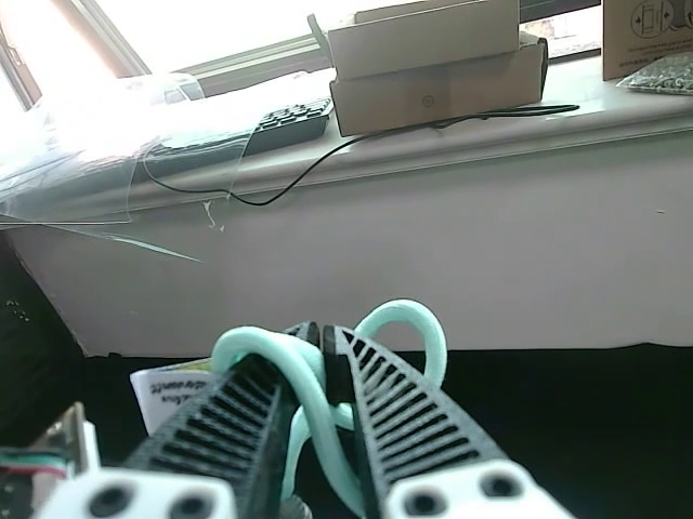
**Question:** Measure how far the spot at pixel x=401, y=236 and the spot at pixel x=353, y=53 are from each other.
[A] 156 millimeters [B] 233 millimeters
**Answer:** A

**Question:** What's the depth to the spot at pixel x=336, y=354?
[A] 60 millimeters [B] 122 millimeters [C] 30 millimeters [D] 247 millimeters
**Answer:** B

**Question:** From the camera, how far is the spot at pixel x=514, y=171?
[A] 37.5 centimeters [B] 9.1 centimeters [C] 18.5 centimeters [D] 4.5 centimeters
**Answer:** A

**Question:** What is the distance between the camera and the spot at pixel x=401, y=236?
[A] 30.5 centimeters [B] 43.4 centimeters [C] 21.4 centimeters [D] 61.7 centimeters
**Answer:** B

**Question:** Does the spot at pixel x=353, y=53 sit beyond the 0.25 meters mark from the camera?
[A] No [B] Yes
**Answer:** B

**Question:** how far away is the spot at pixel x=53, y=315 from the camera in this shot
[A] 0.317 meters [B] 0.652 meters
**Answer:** B

